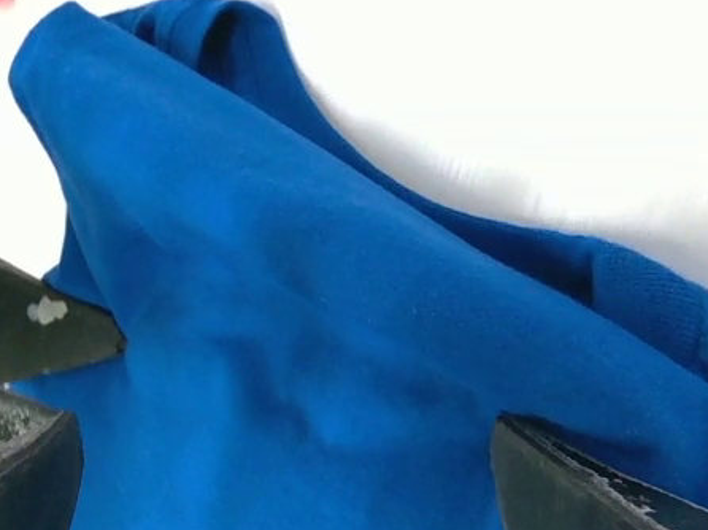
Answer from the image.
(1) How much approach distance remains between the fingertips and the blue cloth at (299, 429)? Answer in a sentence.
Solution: Depth-wise, along the approach, the blue cloth at (299, 429) lies in front of the fingers by 16 millimetres.
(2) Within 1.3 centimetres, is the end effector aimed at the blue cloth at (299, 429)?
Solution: No.
